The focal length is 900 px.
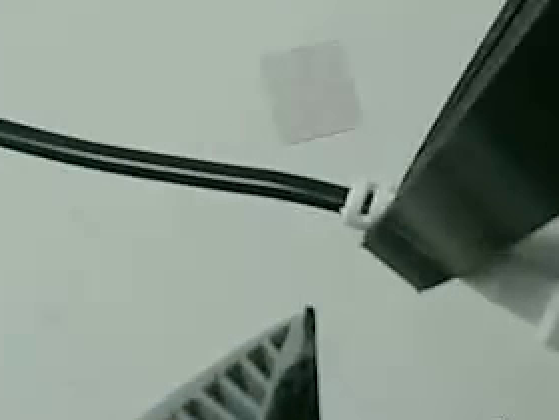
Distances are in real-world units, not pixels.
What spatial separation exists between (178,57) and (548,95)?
47.6 centimetres

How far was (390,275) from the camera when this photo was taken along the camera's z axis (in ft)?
1.844

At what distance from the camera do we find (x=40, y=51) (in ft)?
1.757

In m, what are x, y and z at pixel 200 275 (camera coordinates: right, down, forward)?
(-0.045, 0.038, 0.538)

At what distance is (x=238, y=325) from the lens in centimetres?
54.0

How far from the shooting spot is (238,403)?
10.4 centimetres

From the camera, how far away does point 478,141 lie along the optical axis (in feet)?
0.327

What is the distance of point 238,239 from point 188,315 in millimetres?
52

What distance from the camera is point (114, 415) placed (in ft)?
1.710

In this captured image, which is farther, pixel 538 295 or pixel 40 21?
pixel 40 21

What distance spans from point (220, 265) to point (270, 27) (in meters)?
0.151

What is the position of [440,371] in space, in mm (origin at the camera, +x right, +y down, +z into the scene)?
(101, 102, 563)

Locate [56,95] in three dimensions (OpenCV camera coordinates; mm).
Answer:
(-125, -65, 534)

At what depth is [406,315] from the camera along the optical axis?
56.2 cm

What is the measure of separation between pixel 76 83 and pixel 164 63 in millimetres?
51

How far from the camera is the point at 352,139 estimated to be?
22.35 inches

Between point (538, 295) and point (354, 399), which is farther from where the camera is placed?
point (354, 399)

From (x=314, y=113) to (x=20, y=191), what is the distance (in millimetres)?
174

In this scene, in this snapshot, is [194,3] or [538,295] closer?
[538,295]

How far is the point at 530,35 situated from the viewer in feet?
0.284
